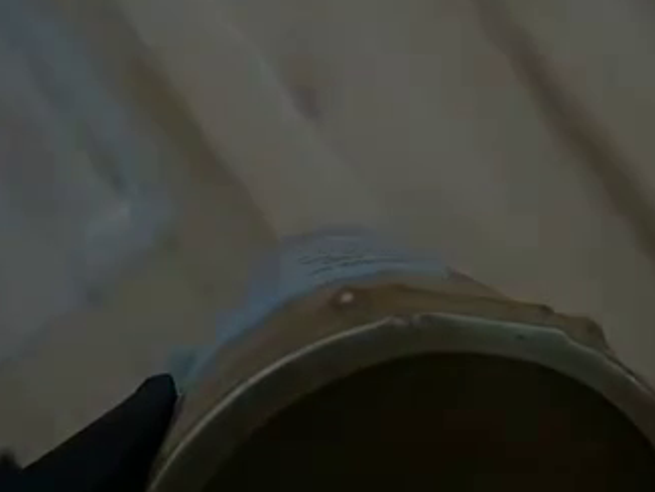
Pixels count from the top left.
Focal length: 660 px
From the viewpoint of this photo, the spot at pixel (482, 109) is twenty-nine centimetres away.
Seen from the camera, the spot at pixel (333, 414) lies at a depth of eight centimetres.
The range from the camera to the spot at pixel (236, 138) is thirty centimetres.
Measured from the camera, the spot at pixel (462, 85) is twenty-nine centimetres away.
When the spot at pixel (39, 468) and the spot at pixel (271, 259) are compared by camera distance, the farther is the spot at pixel (271, 259).
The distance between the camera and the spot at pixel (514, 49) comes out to twenty-nine centimetres.
